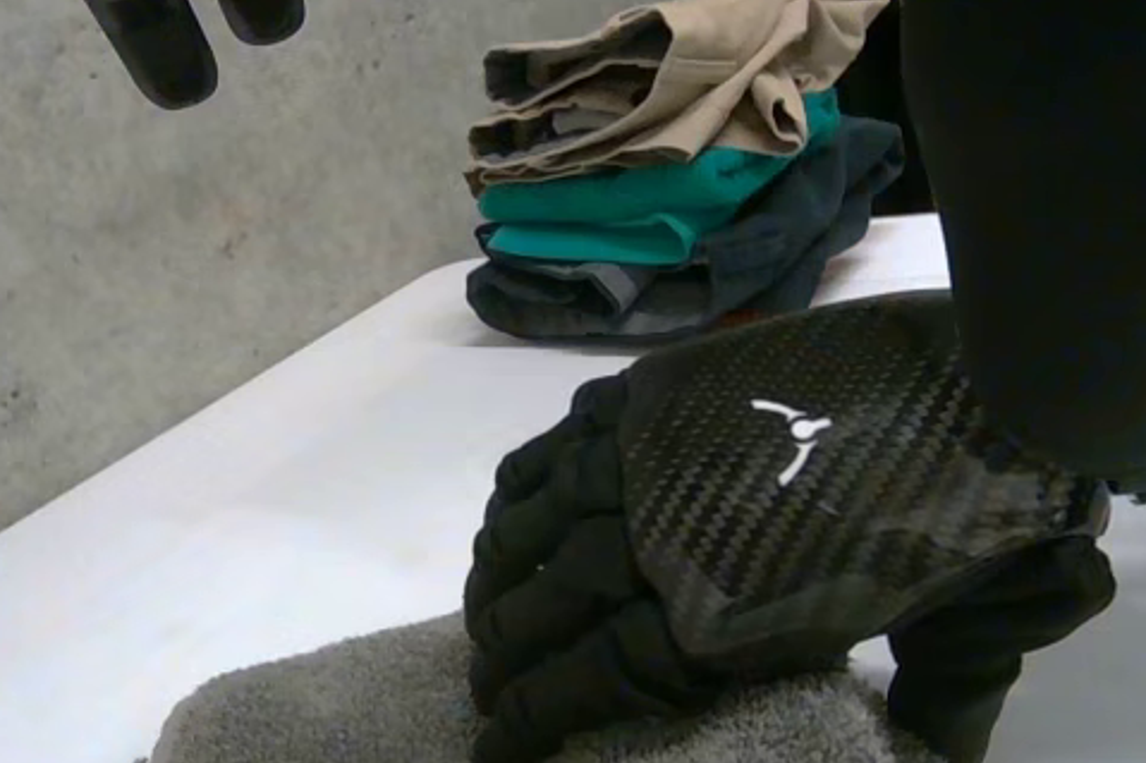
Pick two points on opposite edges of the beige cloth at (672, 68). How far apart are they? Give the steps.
Real size ~ 23.6 cm
Endpoints: (488, 91), (859, 46)
Size in pixels = sqrt((859 - 488)**2 + (91 - 46)**2) = 374 px
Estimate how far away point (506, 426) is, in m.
0.544
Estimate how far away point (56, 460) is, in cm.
65.1
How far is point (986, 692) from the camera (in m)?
0.194
